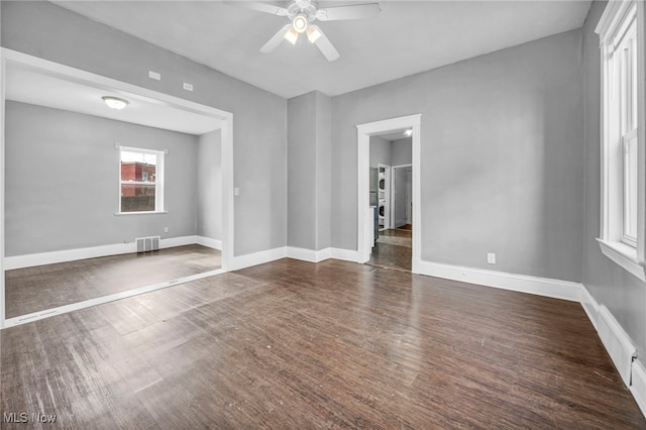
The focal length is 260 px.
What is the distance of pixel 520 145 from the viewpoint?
121 inches

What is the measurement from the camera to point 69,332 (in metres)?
2.17

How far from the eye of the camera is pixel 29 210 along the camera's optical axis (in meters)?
4.32

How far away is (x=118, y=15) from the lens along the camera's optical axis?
2582 millimetres

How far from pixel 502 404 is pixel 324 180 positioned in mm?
3818

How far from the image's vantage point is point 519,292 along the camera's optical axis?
306 cm

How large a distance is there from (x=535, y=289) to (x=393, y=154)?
635cm

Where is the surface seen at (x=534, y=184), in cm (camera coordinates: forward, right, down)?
(300, 243, -35)

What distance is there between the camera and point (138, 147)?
218 inches

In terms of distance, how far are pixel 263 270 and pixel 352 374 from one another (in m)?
2.66

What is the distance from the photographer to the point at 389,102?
13.4ft

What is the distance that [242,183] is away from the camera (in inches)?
164

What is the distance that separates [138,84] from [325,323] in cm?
329

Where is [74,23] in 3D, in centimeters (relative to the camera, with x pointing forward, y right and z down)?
(253, -241, -185)

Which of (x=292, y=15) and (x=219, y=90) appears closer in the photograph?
(x=292, y=15)

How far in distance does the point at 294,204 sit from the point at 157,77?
2.67 metres

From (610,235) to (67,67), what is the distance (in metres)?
4.91

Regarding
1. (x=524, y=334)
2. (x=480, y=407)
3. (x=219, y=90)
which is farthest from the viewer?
(x=219, y=90)

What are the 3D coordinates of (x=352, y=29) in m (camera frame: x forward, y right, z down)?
(2.77, 0.32, -1.96)

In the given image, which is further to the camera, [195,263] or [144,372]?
[195,263]

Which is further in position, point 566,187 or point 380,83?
point 380,83

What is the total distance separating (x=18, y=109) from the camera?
4215mm

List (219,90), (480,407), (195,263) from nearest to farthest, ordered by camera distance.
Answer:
(480,407)
(219,90)
(195,263)
